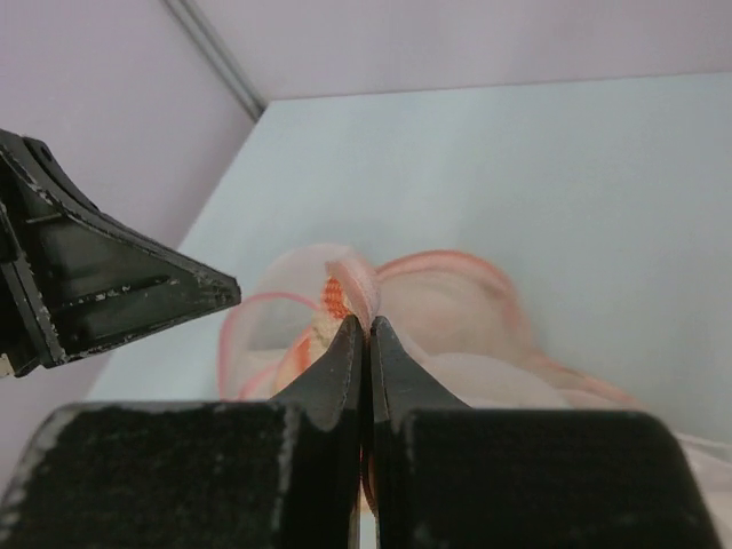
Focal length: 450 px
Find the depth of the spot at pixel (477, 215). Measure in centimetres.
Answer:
50 cm
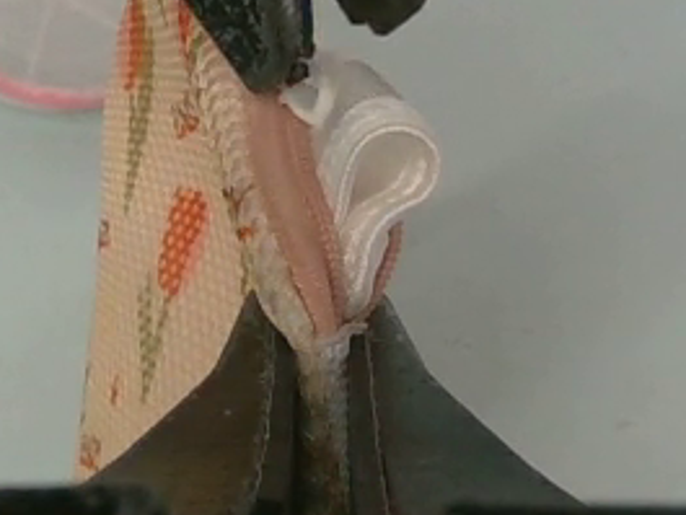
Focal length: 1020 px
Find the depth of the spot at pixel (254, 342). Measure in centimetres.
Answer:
12 cm
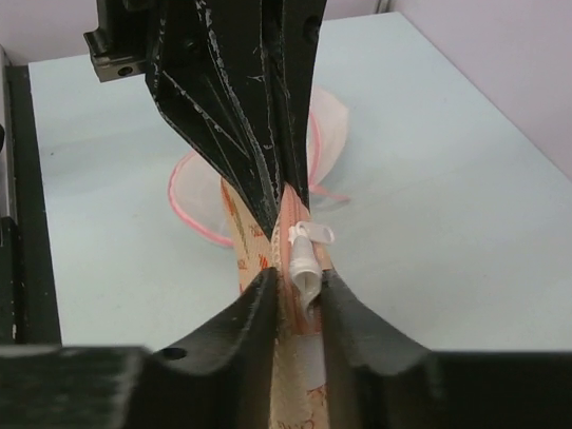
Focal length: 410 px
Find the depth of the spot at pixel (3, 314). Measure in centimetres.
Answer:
42 cm
